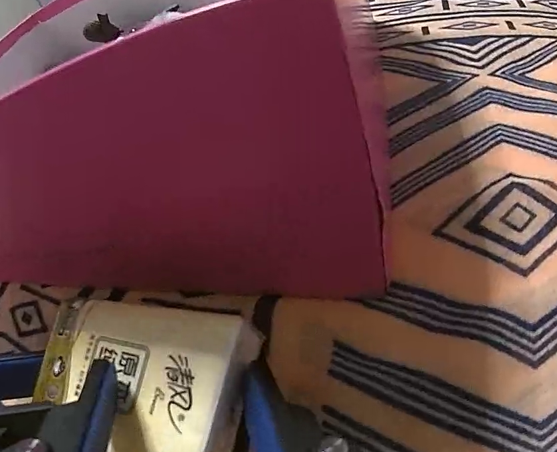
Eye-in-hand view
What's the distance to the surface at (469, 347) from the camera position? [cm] roughly 11.8 cm
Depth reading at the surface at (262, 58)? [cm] roughly 7.8 cm
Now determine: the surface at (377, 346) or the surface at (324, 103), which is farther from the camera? the surface at (377, 346)
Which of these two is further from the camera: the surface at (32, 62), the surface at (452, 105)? the surface at (32, 62)
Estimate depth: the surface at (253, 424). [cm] roughly 9.7 cm
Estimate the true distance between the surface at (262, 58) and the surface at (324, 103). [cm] roughly 1.6 cm
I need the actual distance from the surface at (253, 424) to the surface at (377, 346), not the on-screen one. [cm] roughly 5.1 cm
